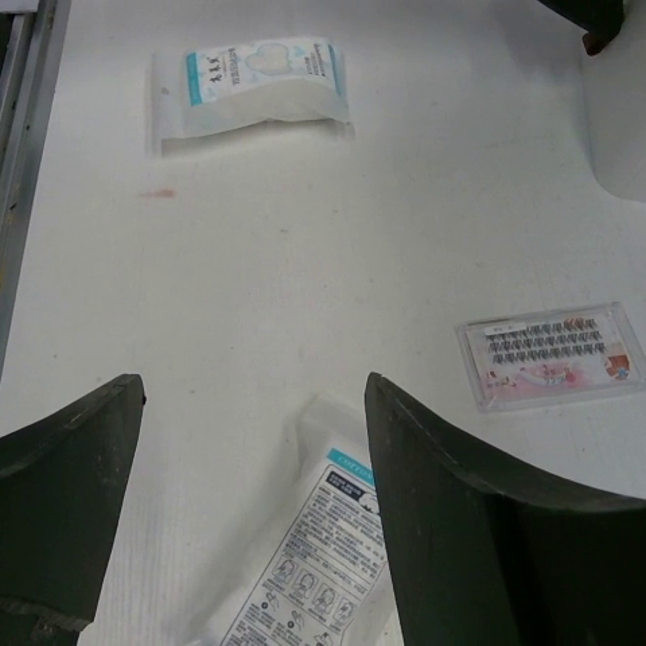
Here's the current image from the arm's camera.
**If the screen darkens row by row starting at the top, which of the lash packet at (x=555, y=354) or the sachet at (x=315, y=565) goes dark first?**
the lash packet

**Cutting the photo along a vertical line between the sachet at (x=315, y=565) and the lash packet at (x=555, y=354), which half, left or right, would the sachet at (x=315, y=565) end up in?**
left

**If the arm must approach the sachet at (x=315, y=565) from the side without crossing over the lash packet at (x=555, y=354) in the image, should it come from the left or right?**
left

